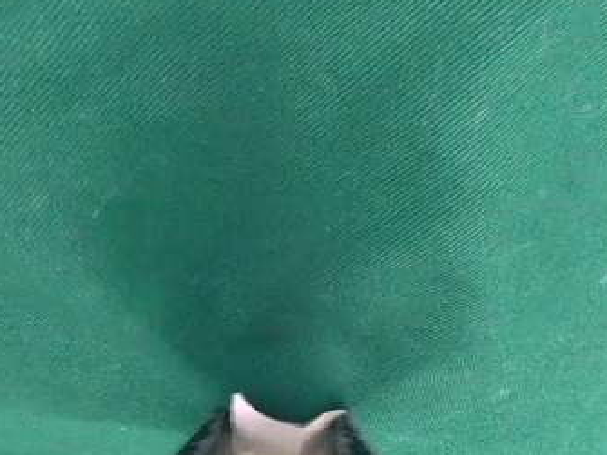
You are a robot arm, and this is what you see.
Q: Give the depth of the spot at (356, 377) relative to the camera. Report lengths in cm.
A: Approximately 13.3 centimeters.
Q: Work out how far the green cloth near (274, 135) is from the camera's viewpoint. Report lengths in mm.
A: Approximately 104 millimeters.
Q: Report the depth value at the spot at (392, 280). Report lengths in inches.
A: Approximately 4.7 inches.
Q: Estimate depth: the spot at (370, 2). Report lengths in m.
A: Approximately 0.093 meters.
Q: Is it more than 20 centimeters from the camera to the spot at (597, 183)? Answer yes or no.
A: No.
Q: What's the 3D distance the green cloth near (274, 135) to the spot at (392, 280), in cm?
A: Approximately 3.3 centimeters.
